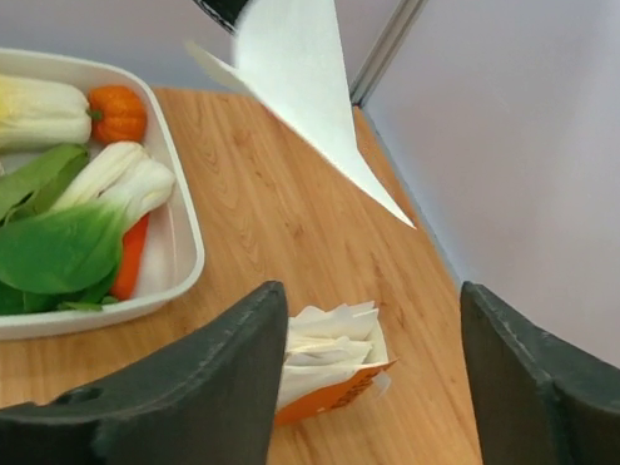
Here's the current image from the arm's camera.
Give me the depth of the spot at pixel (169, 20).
It's about 32.5 in away.
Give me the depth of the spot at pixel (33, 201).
It's about 23.0 in away.
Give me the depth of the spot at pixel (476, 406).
It's about 5.1 in away.
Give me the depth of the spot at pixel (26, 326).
It's about 19.7 in away.
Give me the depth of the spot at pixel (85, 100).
It's about 27.6 in away.
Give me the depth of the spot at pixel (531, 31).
It's about 28.9 in away.
